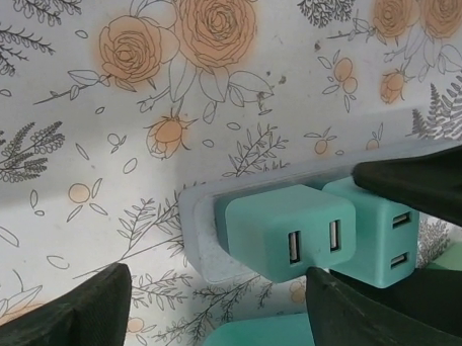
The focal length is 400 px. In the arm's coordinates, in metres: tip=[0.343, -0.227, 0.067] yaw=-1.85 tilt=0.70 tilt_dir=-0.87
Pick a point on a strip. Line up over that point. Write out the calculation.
Strip: pixel (201, 233)
Spot straight below the gripper: (167, 229)
Error right in the image ≈ 0.013 m
Error up in the image ≈ 0.001 m
Image right, in the arm's axes = (cos(yaw), sin(yaw)) = (cos(-1.85), sin(-1.85)) = (-0.276, -0.961)
Image up, in the arm's axes = (-sin(yaw), cos(yaw)) = (0.961, -0.276)
Move = error right × image right + error up × image up = 0.013 × (-0.276, -0.961) + 0.001 × (0.961, -0.276) = (-0.003, -0.013) m
Target = tip + move = (0.343, -0.227) + (-0.003, -0.013) = (0.340, -0.240) m
Length of the move = √((-0.003)² + (-0.013)²) = 0.013 m
Lined up to begin with (within 0.02 m)? 0.013 < 0.02, so yes
